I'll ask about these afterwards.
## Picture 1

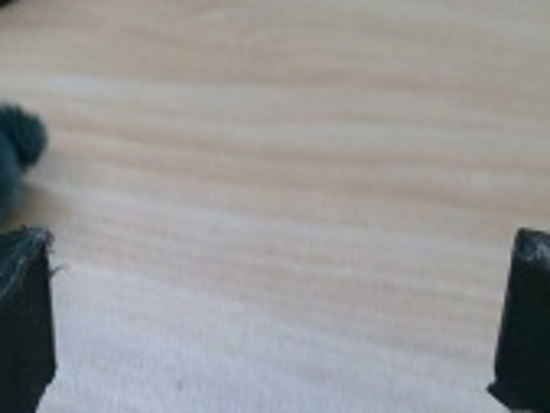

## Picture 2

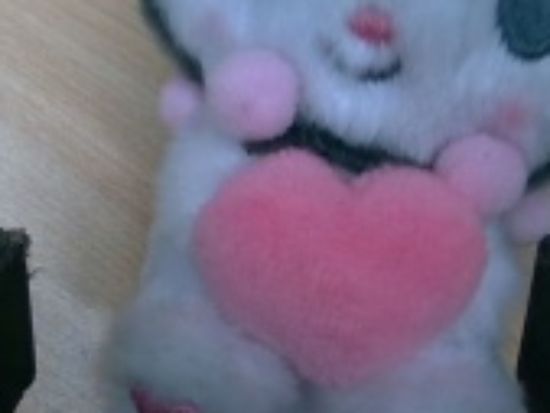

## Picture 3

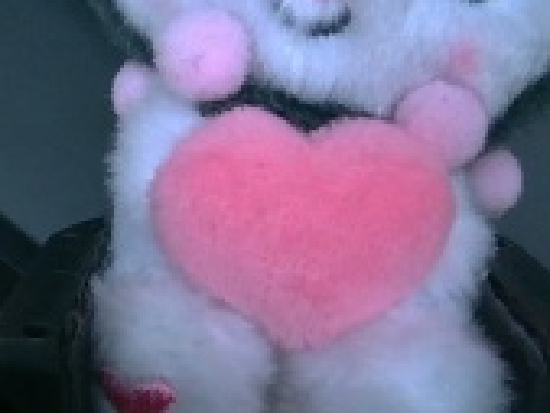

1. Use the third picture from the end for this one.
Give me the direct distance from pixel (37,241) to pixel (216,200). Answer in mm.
roughly 86 millimetres
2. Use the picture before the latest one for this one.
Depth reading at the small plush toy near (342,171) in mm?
roughly 79 millimetres
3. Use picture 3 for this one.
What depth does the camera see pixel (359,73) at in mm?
roughly 67 millimetres
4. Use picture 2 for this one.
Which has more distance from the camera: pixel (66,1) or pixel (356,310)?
pixel (66,1)
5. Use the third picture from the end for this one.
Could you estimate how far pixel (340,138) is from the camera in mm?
roughly 197 millimetres
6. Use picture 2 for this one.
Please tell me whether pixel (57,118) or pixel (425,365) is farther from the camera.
pixel (57,118)
